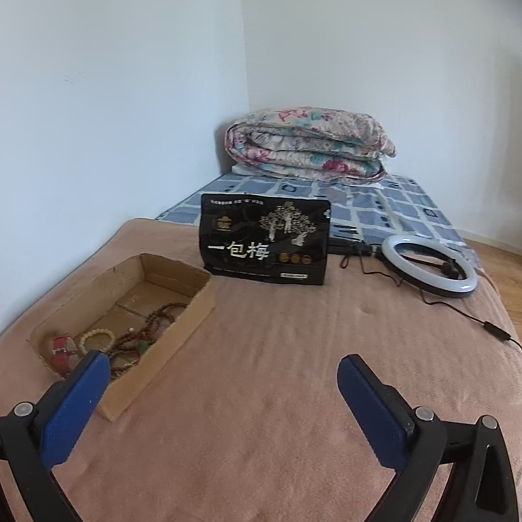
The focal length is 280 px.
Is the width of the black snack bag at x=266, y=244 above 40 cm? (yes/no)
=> No
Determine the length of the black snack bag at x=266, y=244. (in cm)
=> 24
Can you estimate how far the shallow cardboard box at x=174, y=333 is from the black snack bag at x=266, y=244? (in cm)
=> 23
